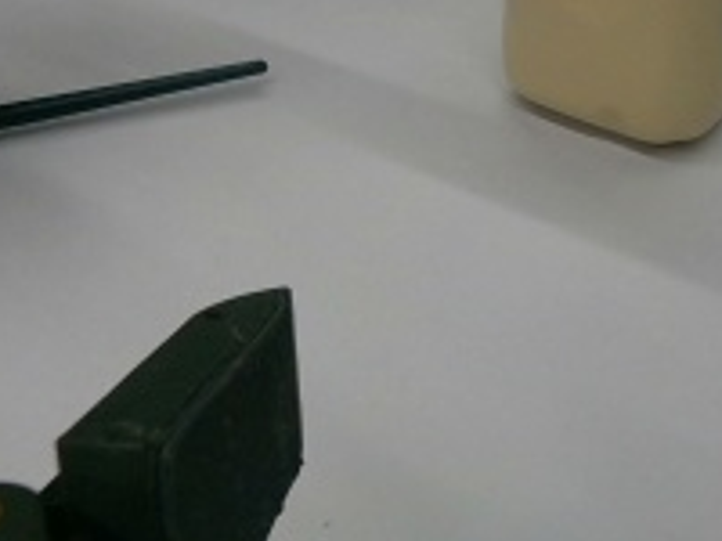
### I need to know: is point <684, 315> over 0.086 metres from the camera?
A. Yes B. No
A.

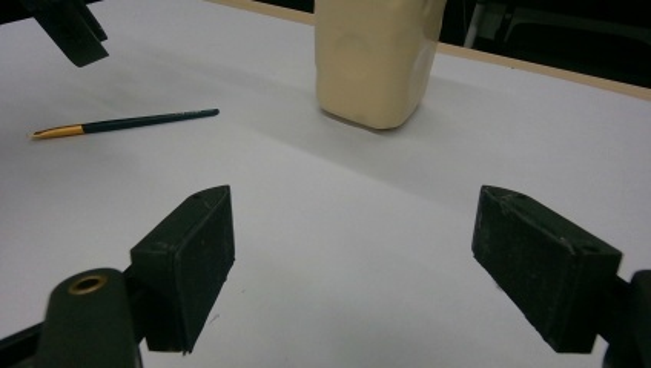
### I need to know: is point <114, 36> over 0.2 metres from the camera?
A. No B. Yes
B.

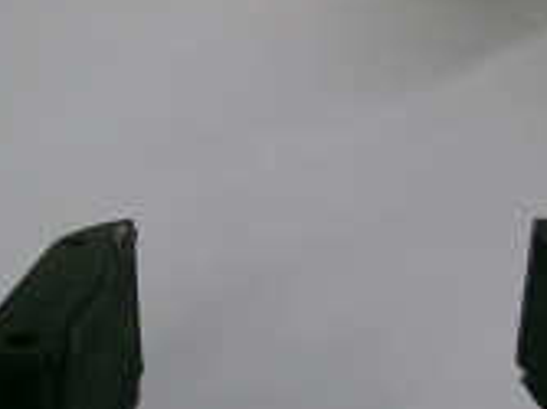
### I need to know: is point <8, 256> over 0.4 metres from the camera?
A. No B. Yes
A.

